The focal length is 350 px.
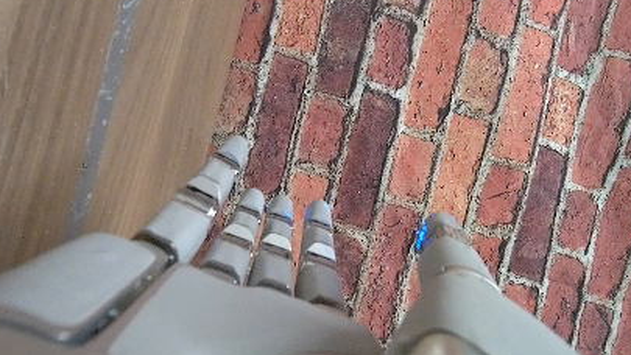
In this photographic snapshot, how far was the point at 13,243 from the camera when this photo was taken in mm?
164

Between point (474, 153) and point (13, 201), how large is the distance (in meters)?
0.518

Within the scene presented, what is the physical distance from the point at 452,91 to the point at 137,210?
1.437 ft

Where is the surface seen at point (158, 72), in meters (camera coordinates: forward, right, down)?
(0.280, -0.126, -0.077)

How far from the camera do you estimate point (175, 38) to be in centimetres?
29.7

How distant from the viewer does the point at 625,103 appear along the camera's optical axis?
533 millimetres

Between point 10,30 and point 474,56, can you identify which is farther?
point 474,56

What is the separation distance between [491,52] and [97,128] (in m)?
0.510

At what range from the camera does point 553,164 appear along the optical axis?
20.75 inches

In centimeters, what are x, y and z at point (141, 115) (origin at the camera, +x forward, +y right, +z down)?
(26.5, -13.4, -4.3)

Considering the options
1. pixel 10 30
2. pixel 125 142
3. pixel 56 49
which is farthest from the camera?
pixel 125 142

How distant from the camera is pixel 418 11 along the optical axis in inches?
20.26

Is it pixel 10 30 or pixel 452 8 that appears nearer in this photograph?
pixel 10 30

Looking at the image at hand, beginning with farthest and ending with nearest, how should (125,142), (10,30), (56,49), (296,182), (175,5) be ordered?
1. (296,182)
2. (175,5)
3. (125,142)
4. (56,49)
5. (10,30)

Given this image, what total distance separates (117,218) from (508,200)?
1.660 feet

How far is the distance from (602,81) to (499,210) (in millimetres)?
233

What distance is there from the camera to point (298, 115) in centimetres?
50.3

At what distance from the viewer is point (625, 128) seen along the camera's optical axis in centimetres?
53.3

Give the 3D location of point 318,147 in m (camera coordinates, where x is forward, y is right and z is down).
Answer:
(0.504, 0.003, -0.039)

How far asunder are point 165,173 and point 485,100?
44.1 centimetres

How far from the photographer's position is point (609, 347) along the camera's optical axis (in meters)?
0.531

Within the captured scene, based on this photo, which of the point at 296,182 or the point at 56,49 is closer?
the point at 56,49

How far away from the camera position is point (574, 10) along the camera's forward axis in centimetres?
53.9
